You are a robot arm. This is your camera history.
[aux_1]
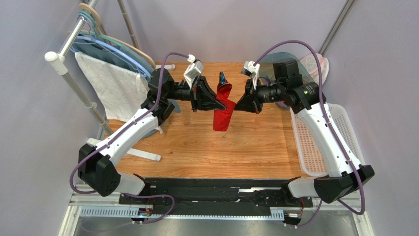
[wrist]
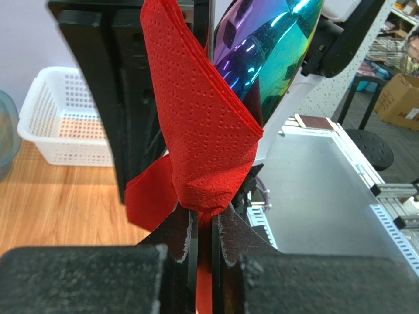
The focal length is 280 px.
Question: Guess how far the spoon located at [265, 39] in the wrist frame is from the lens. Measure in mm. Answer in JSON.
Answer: {"estimate_mm": 90}

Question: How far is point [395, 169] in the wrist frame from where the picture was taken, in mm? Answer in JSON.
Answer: {"estimate_mm": 2435}

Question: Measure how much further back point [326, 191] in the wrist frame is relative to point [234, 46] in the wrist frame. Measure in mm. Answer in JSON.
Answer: {"estimate_mm": 675}

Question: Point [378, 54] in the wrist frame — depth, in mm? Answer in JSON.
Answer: {"estimate_mm": 3509}

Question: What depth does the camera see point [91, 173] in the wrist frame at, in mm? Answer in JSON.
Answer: {"estimate_mm": 601}

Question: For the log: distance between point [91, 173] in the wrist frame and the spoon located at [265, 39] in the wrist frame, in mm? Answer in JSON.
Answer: {"estimate_mm": 583}

